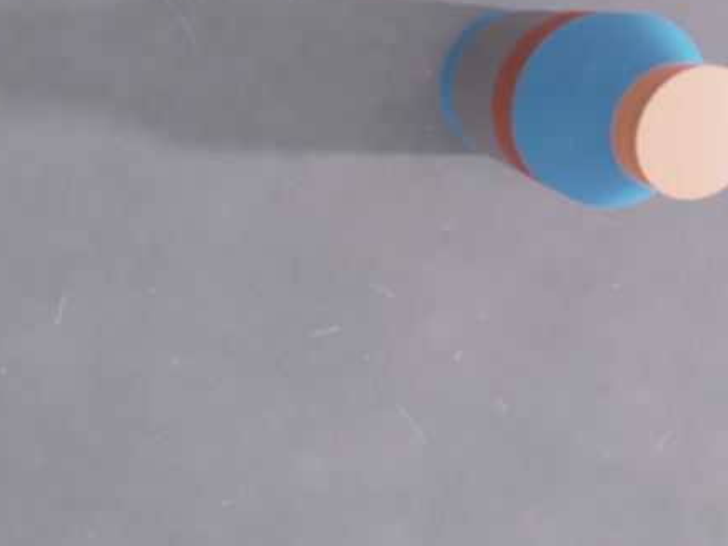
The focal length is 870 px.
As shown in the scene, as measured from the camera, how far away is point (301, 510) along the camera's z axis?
364 mm

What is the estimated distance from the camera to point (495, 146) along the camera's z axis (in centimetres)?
27.7

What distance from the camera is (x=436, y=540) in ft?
1.249

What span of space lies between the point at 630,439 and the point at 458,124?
0.167 metres

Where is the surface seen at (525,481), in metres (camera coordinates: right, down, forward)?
(0.071, 0.092, 0.380)

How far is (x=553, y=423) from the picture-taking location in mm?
374

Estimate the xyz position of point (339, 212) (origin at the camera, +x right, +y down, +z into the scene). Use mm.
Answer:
(-9, -23, 330)

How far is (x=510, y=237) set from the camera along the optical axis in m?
0.345

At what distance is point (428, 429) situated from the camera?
1.194 feet

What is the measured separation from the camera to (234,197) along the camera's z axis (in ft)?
1.052

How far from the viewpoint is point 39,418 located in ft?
1.087
